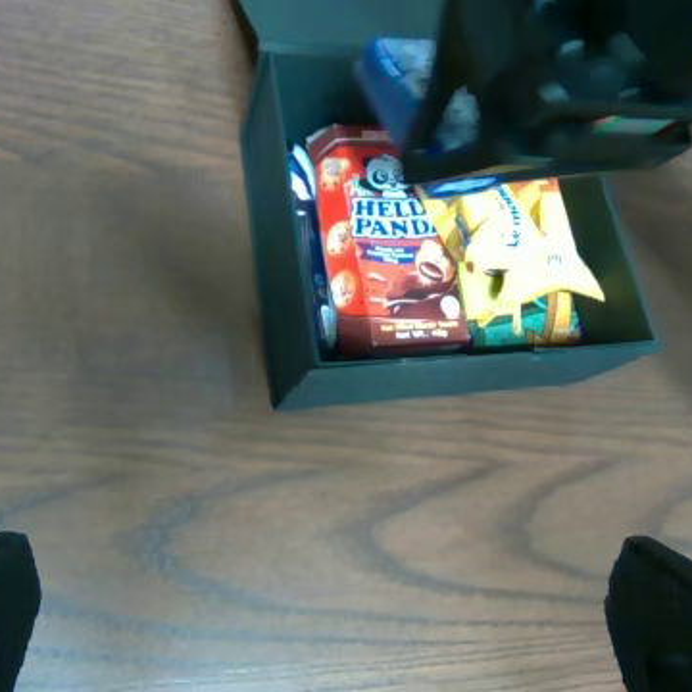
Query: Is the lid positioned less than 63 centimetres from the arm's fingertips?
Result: Yes.
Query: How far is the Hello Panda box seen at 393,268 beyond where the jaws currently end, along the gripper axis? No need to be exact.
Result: Looks like 26 centimetres.
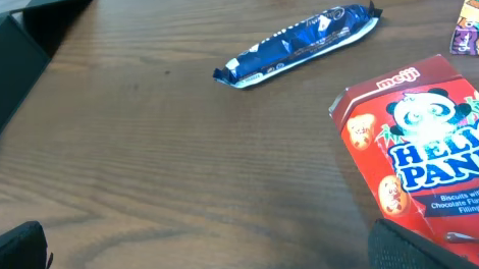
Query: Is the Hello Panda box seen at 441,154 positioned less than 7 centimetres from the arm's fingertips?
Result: No.
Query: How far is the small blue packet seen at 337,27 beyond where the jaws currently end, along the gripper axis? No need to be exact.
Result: Looks like 21 centimetres.
